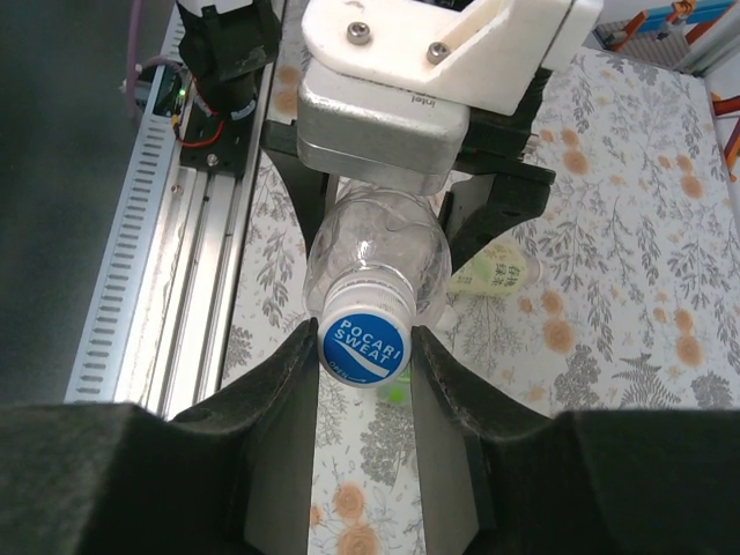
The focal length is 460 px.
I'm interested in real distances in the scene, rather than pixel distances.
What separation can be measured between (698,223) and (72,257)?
81.6cm

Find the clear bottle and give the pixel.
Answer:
(376, 249)

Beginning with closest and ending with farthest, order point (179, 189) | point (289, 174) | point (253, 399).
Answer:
point (253, 399) → point (289, 174) → point (179, 189)

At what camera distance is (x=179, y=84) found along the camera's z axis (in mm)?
536

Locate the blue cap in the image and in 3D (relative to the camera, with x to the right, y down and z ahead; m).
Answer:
[365, 338], at (-0.002, 0.019, 0.135)

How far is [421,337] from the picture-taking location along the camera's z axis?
12.9 centimetres

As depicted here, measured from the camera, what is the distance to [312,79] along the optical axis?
4.22 inches

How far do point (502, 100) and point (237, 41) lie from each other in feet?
1.264

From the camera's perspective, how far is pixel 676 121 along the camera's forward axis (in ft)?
2.395

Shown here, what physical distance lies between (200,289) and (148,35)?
1.083 feet

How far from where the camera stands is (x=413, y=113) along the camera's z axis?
0.349ft

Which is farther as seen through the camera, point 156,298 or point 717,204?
point 717,204

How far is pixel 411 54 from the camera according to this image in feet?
0.358

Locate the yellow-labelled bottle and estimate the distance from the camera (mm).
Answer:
(500, 273), 496 mm

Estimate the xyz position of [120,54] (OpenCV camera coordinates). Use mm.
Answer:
(-296, -260, 530)

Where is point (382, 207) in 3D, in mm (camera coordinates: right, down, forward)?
(4, -26, 176)

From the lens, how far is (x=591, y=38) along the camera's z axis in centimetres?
79.9

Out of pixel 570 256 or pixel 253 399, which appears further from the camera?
pixel 570 256

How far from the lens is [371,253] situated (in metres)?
0.162

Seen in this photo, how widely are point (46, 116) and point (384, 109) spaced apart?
53.5 centimetres
